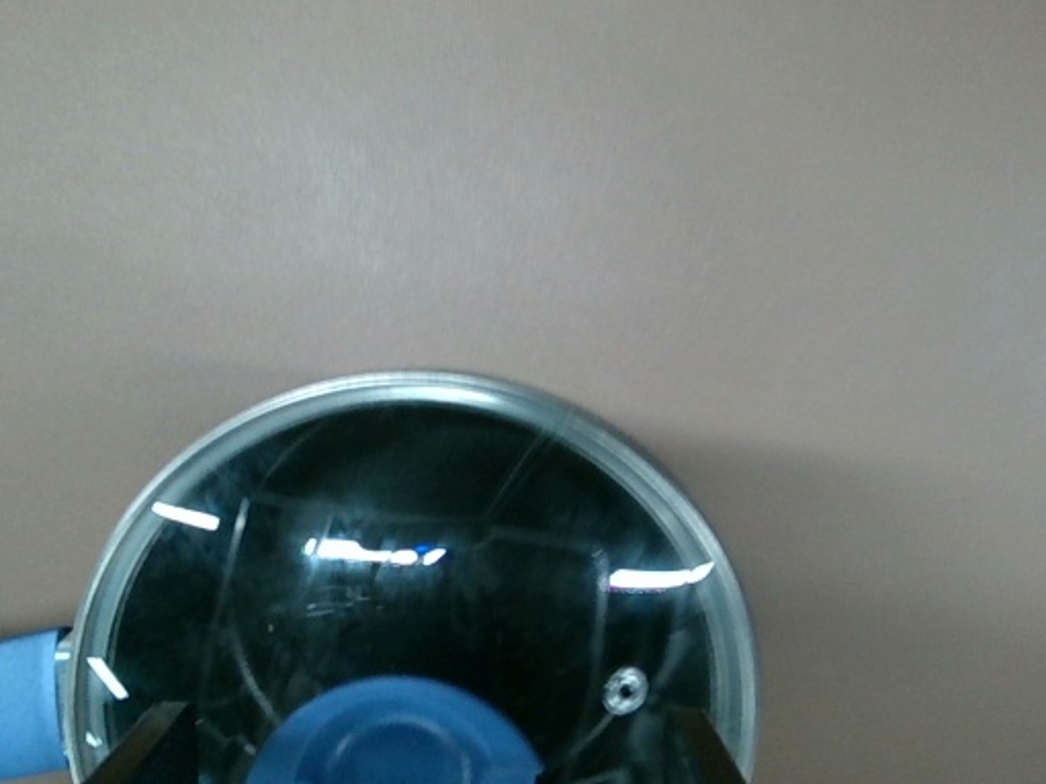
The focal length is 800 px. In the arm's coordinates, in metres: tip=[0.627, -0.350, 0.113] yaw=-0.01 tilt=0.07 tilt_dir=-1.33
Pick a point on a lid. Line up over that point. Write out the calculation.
Lid: pixel (443, 527)
Where the gripper would land: (433, 722)
Gap right in the image ≈ 0.001 m
Gap up in the image ≈ 0.025 m
Image right, in the arm's axes = (cos(yaw), sin(yaw)) = (cos(-0.01), sin(-0.01)) = (1.000, -0.010)
Image up, in the arm's axes = (-sin(yaw), cos(yaw)) = (0.010, 1.000)
Move = gap right * image right + gap up * image up = 0.001 * (1.000, -0.010) + 0.025 * (0.010, 1.000) = (0.001, 0.025) m
New position = tip + move = (0.627, -0.350) + (0.001, 0.025) = (0.628, -0.325) m
Length of the move = sqrt(0.001^2 + 0.025^2) = 0.025 m
Lined up to begin with (within 0.02 m)? 0.025 >= 0.02, so no
